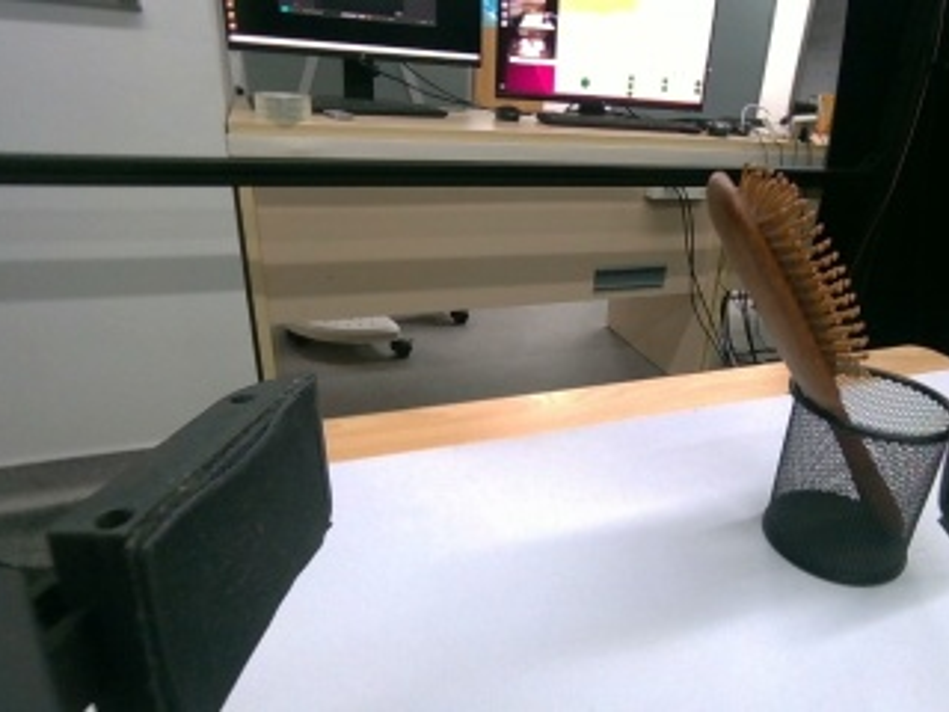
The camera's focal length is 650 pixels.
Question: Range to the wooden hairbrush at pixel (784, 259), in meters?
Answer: 0.293 m

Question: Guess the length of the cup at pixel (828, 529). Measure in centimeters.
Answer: 12.3 cm

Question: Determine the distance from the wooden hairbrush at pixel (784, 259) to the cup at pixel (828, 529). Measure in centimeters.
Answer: 15.8 cm

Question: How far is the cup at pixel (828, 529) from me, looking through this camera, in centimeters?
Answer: 35.2 cm

